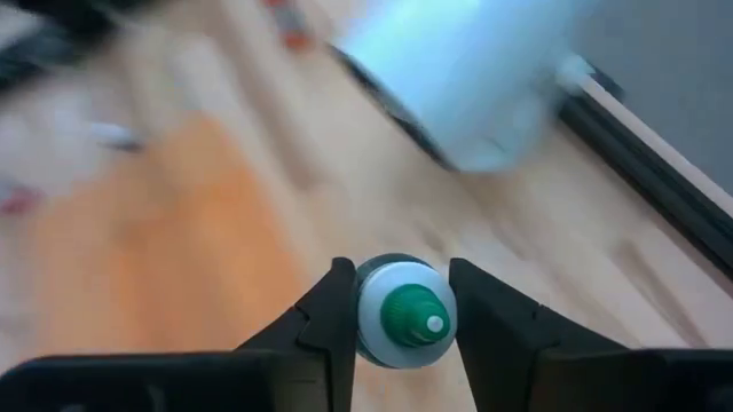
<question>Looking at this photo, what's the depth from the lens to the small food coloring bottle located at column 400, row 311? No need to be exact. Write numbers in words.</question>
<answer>nine centimetres</answer>
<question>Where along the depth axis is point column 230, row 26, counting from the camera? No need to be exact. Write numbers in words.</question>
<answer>forty-three centimetres</answer>
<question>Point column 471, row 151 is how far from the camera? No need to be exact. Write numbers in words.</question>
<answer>twenty-one centimetres</answer>
